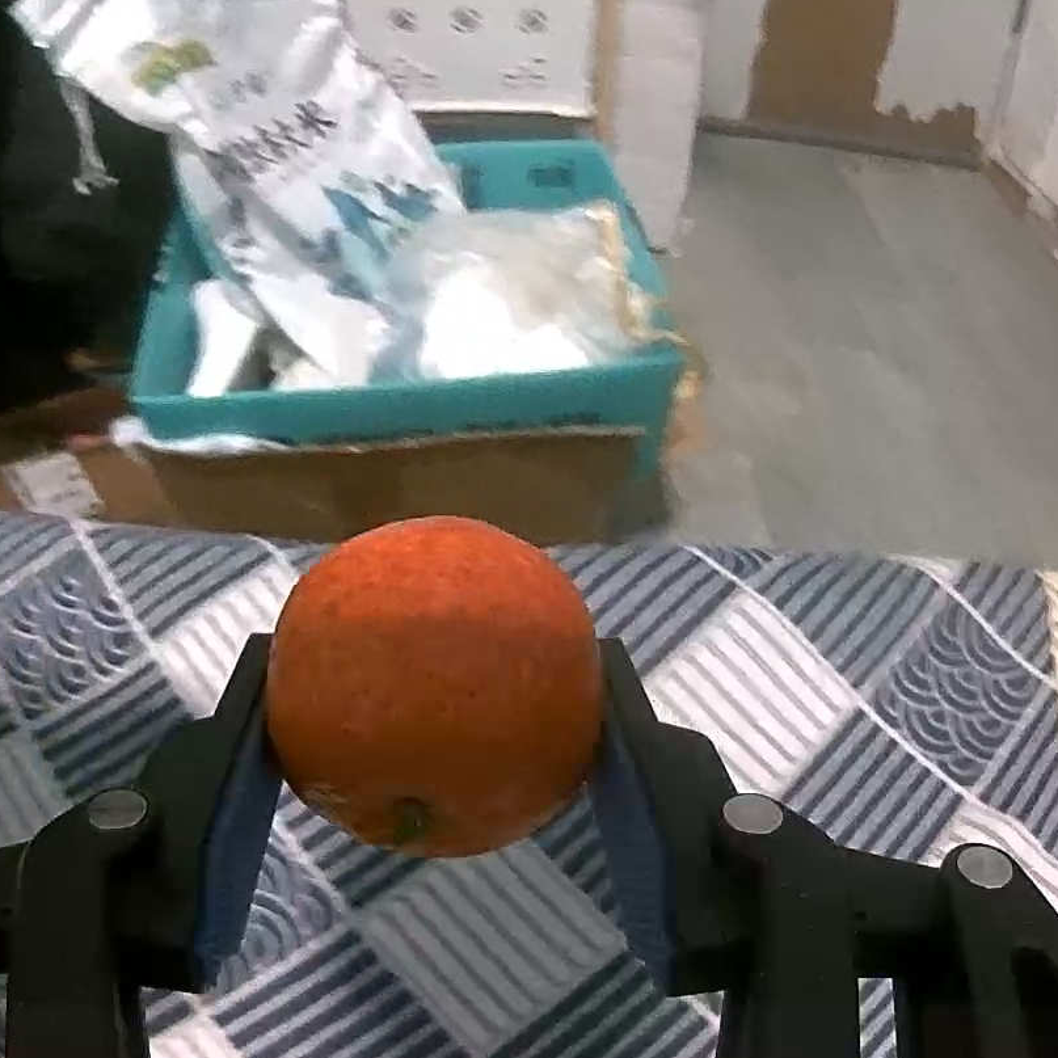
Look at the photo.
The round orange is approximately 1.6 in in width.
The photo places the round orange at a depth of 3.5 in.
